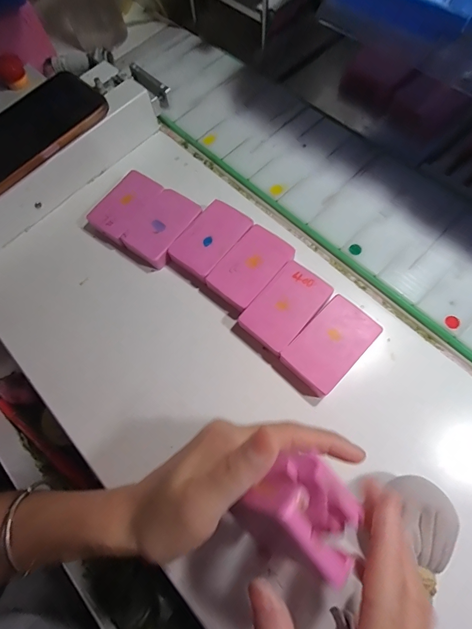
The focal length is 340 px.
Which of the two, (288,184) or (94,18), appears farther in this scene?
(94,18)

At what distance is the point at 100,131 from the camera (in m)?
0.322

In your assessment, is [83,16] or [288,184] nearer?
[288,184]

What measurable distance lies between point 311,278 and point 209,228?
0.329ft

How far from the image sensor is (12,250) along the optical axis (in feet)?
1.094

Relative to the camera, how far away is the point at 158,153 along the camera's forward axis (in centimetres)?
36.1

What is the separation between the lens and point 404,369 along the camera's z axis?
708 millimetres

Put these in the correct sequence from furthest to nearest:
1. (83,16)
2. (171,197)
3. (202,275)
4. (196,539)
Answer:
(83,16) > (171,197) > (202,275) > (196,539)

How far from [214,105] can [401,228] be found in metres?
0.234

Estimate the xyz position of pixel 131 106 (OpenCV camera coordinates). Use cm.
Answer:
(-10.2, -20.4, 32.9)

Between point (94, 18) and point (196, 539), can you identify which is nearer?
point (196, 539)

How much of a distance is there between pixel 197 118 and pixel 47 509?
1.207ft

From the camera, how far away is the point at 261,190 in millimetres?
326

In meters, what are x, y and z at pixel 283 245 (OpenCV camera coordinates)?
(0.041, -0.059, 0.287)

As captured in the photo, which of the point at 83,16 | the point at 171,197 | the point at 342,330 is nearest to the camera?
the point at 342,330

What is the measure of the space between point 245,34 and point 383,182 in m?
0.300

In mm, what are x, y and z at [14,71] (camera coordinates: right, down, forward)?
(-230, -252, 349)

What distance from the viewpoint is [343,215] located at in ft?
1.001

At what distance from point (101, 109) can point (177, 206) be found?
0.364 feet

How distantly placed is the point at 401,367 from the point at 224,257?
0.577 metres

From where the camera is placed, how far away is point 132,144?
355 millimetres

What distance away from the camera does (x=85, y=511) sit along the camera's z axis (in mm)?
201

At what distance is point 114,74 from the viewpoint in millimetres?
342
